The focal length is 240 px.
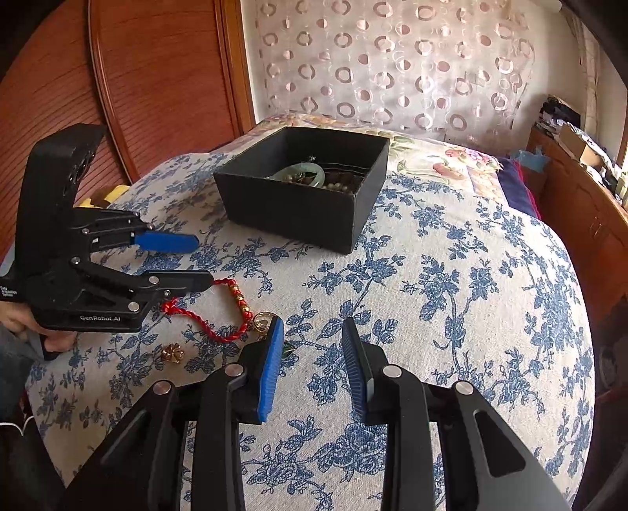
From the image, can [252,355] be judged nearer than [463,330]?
Yes

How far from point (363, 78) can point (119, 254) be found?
6.598ft

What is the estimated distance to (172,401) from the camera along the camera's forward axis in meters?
0.059

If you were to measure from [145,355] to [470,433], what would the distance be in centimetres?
19.6

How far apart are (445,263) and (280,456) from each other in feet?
0.600

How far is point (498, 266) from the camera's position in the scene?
172mm

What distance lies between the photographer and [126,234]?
0.155 meters

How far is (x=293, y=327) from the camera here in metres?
0.154

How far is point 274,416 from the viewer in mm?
116

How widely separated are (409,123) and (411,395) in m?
2.088

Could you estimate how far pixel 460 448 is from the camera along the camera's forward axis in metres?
0.044

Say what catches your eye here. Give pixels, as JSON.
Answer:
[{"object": "gold ring", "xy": [261, 319]}]

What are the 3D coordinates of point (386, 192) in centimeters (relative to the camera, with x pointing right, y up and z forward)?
(8.0, 8.0, 24.9)

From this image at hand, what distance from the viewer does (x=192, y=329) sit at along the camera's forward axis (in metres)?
0.155

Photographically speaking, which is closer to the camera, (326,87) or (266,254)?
(266,254)

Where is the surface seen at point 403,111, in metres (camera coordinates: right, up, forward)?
(0.725, 1.226, 1.552)

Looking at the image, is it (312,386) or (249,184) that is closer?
(312,386)

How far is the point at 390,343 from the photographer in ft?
0.462
